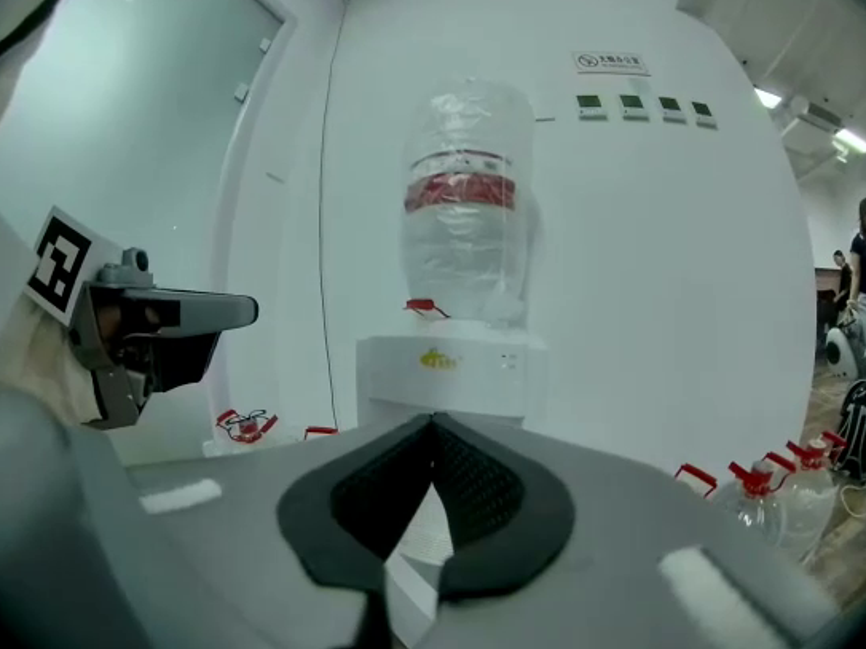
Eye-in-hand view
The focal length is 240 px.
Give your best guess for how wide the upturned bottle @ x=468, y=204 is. 23.3 cm.
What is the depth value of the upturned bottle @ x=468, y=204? 38.5 cm.
